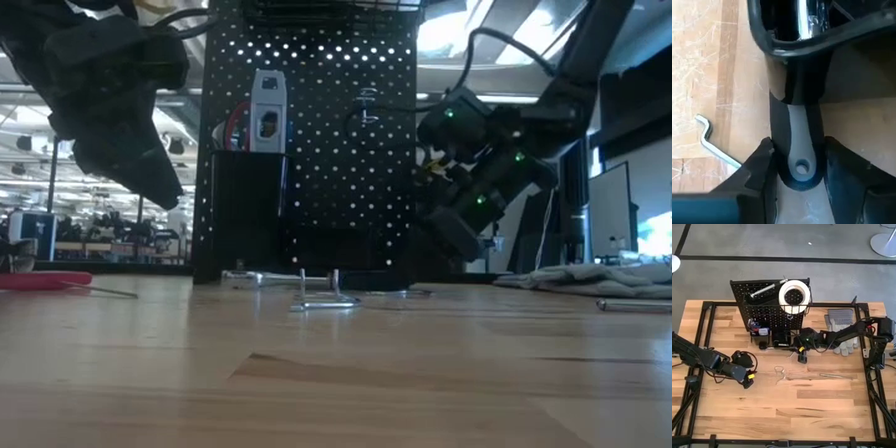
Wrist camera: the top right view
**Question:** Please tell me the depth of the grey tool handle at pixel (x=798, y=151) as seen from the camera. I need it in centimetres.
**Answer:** 8.9 centimeters

